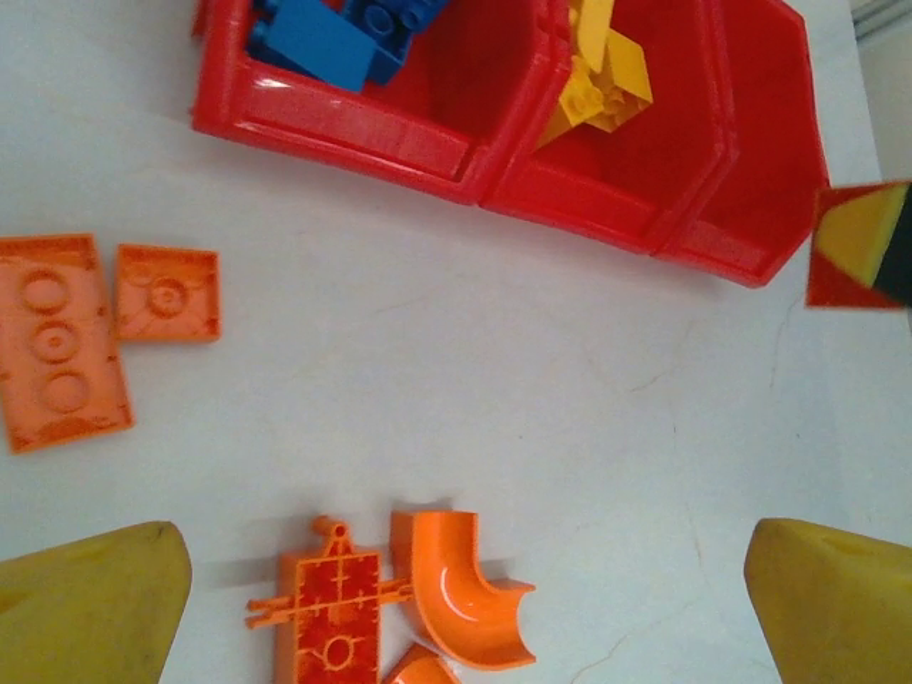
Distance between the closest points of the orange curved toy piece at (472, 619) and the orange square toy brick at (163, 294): 9.8 cm
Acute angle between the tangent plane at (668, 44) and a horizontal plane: 87 deg
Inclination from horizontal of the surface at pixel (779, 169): 86 deg
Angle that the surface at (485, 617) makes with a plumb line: 77 deg
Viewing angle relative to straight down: 35 deg
